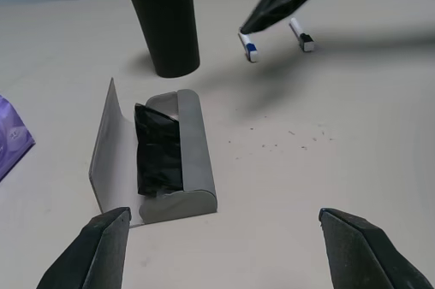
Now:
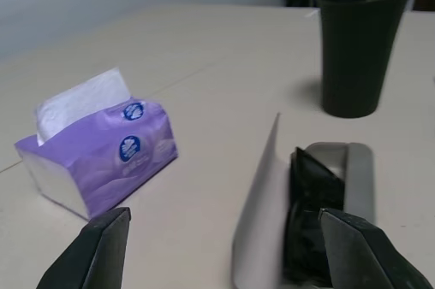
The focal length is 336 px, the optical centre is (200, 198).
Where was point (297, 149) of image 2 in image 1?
[136, 104]
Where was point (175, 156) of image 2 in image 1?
[33, 143]
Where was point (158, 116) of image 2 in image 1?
[1, 106]
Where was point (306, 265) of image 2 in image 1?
[155, 179]
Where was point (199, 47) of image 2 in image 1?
[33, 45]
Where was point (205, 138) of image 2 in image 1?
[58, 121]
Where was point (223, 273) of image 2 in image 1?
hidden
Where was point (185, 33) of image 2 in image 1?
[15, 35]
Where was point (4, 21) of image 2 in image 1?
out of view
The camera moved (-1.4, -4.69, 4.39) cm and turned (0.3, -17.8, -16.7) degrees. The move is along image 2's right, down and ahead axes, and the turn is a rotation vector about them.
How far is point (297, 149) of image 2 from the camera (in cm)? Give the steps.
Match in image 1: (136, 104)
Lens distortion: small
Without the rotation = (136, 104) rotated by (-0.3, 17.8, 16.7) degrees = (269, 106)
Disparity in y = 106 - 149 = -43 px
Pixels from centre = 106 - 198 = -92 px
Depth = (focal length · move down - pixels from centre · move ahead) / disparity = (336 · (-4.69) - (-92) · 4.39) / (-43) = (-1575.84 - (-403.88)) / (-43) = -1171.96 / (-43) = 27.3 cm
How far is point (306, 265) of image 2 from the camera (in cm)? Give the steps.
Match in image 1: (155, 179)
Lens distortion: small
Without the rotation = (155, 179) rotated by (-0.3, 17.8, 16.7) degrees = (266, 184)
Disparity in y = 184 - 265 = -81 px
Pixels from centre = 184 - 198 = -14 px
Depth = (focal length · move down - pixels from centre · move ahead) / disparity = (336 · (-4.69) - (-14) · 4.39) / (-81) = (-1575.84 - (-61.46)) / (-81) = -1514.38 / (-81) = 18.7 cm
